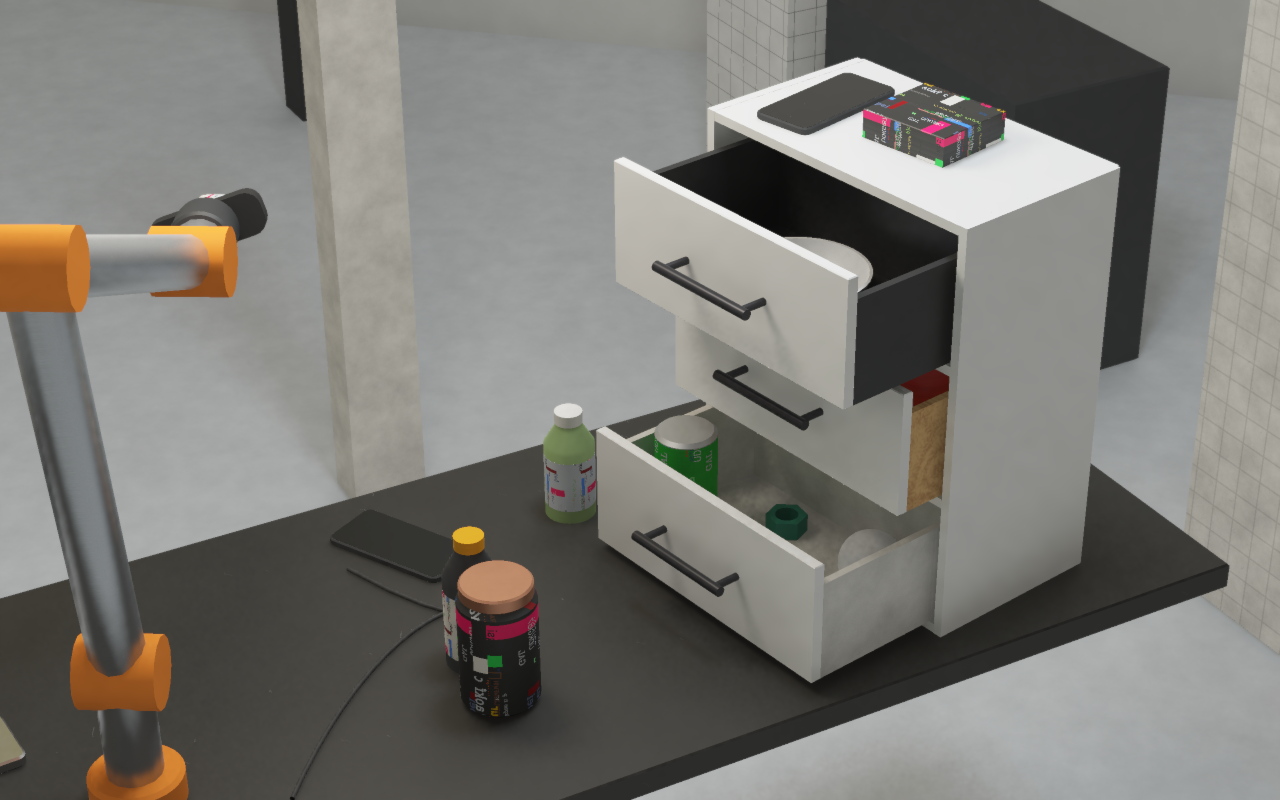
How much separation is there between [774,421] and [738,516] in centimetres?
12.6

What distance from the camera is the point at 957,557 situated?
2.357 meters

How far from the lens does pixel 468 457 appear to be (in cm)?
415.9

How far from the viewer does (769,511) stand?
2.533 metres

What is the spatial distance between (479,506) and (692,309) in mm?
423

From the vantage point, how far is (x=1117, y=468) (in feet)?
13.482

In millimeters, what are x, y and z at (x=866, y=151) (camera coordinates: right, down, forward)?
(218, -239, 2316)

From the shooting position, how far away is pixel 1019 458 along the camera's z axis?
2359 millimetres

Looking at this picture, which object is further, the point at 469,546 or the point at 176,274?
the point at 469,546

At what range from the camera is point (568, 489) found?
100.60 inches

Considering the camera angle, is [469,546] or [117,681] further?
[469,546]

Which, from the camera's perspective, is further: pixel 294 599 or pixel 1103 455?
pixel 1103 455

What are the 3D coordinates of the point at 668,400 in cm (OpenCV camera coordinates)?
(5.1, 0.1, 432.2)

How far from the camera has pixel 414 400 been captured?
156.69 inches

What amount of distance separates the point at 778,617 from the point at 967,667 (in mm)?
204

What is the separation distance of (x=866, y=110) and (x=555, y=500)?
0.551m

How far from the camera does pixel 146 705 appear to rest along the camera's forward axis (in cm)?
209.2
